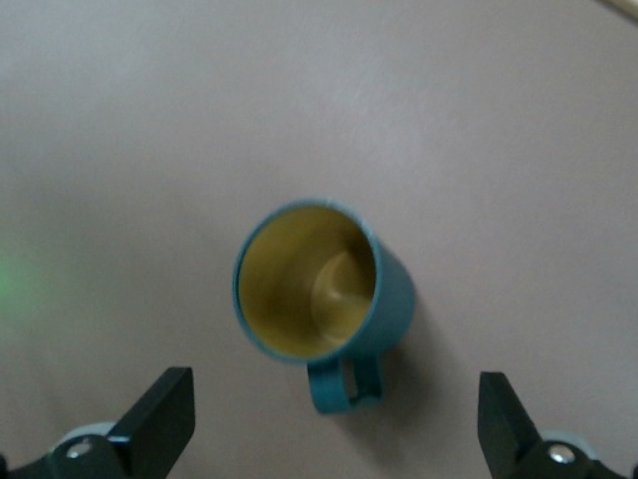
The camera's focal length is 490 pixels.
Moving straight along its axis, the tool tip reaches the level of the cup after 18 centimetres.
With the gripper as reference, the cup sits to the left.
